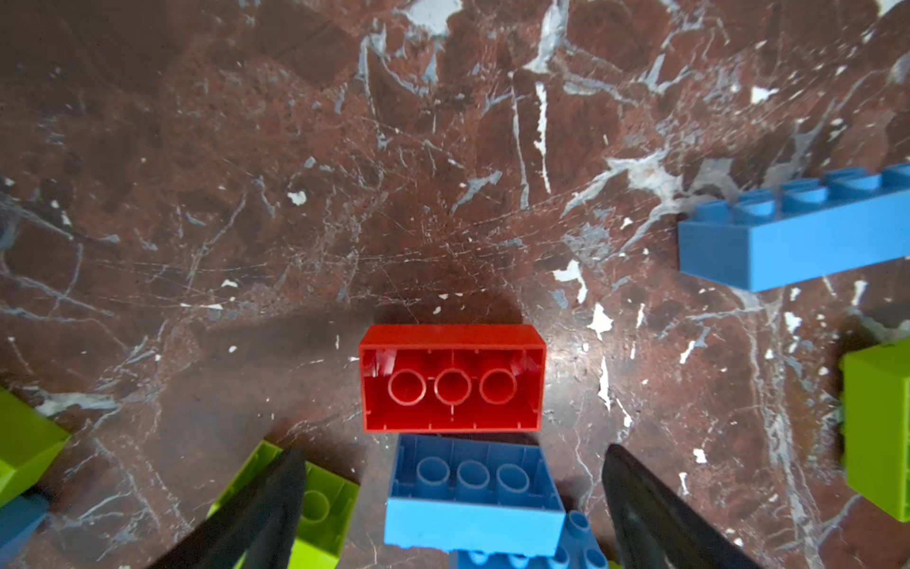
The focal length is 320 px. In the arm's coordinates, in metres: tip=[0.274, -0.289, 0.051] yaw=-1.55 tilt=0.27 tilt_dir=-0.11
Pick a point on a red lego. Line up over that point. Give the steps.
Red lego: at (456, 378)
Spot straight below the gripper: (448, 421)
Offset right in the image ~ 0.004 m
Offset up in the image ~ 0.013 m
Image right, in the arm's axes = (cos(yaw), sin(yaw)) = (cos(-1.55), sin(-1.55)) = (0.021, -1.000)
Image up, in the arm's axes = (-sin(yaw), cos(yaw)) = (1.000, 0.021)
Move = offset right * image right + offset up * image up = 0.004 * (0.021, -1.000) + 0.013 * (1.000, 0.021) = (0.013, -0.004) m
Target = tip + move = (0.274, -0.289) + (0.013, -0.004) = (0.287, -0.293) m
Length of the move = sqrt(0.013**2 + (-0.004)**2) = 0.014 m
Already lined up (within 0.02 m)? 0.014 < 0.02, so yes
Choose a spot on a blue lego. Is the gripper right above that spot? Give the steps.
Blue lego: at (769, 242)
Spot straight below the gripper: (448, 421)
Offset right in the image ~ 0.097 m
Offset up in the image ~ 0.061 m
Image right, in the arm's axes = (cos(yaw), sin(yaw)) = (cos(-1.55), sin(-1.55)) = (0.021, -1.000)
Image up, in the arm's axes = (-sin(yaw), cos(yaw)) = (1.000, 0.021)
Move = offset right * image right + offset up * image up = 0.097 * (0.021, -1.000) + 0.061 * (1.000, 0.021) = (0.063, -0.096) m
Target = tip + move = (0.274, -0.289) + (0.063, -0.096) = (0.337, -0.385) m
Length of the move = sqrt(0.063**2 + (-0.096)**2) = 0.115 m
Lined up (within 0.02 m)? 0.115 >= 0.02, so no
